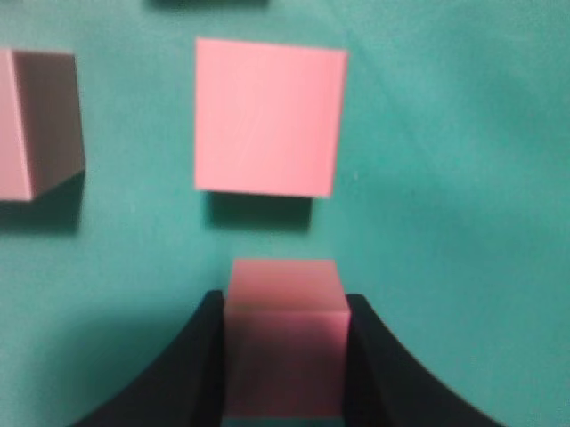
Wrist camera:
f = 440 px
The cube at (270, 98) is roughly 0.03 meters across.
